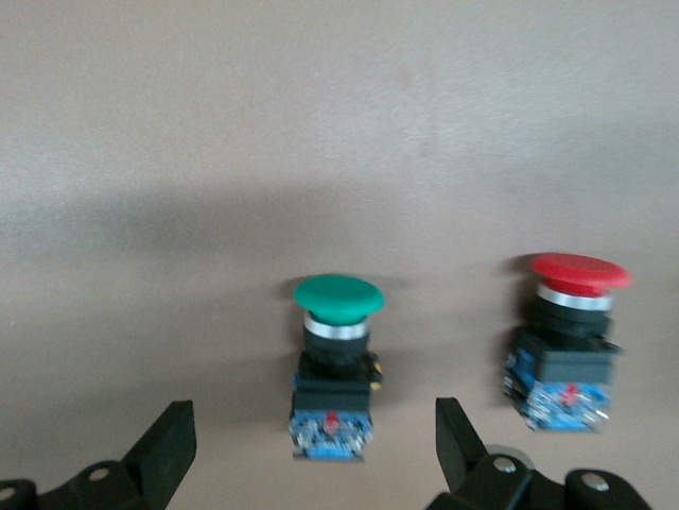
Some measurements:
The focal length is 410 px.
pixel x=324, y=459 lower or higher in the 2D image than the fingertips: lower
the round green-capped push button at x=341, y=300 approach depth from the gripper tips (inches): 0.6
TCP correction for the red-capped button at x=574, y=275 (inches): 4.3 right, 2.0 up
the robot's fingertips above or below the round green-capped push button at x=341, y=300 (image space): below
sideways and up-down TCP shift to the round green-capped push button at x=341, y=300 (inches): 0.4 right, 1.6 up
